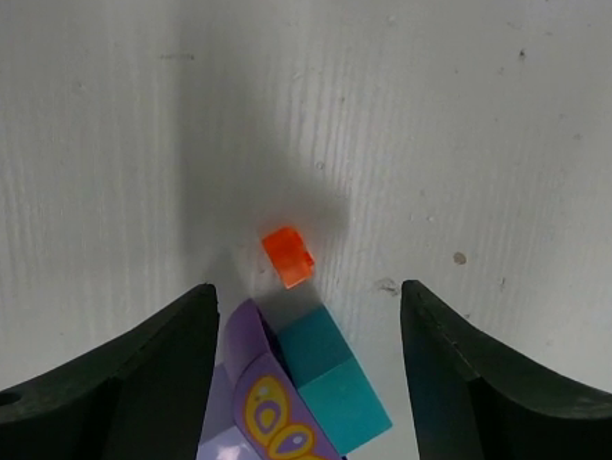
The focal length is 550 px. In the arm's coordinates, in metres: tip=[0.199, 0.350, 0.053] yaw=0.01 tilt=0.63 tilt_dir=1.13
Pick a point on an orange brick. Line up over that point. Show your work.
Orange brick: pixel (288, 257)
Where the gripper would land: (291, 268)
Error right in the image ~ -0.001 m
Error up in the image ~ 0.004 m
Image right, in the arm's axes = (cos(yaw), sin(yaw)) = (cos(0.01), sin(0.01)) = (1.000, 0.010)
Image up, in the arm's axes = (-sin(yaw), cos(yaw)) = (-0.010, 1.000)
Move = error right * image right + error up * image up = -0.001 * (1.000, 0.010) + 0.004 * (-0.010, 1.000) = (-0.001, 0.004) m
Goal = tip + move = (0.199, 0.350) + (-0.001, 0.004) = (0.198, 0.354) m
Distance to move = sqrt((-0.001)**2 + 0.004**2) = 0.004 m
Lined up before moving (within 0.02 m)? 0.004 < 0.02, so yes
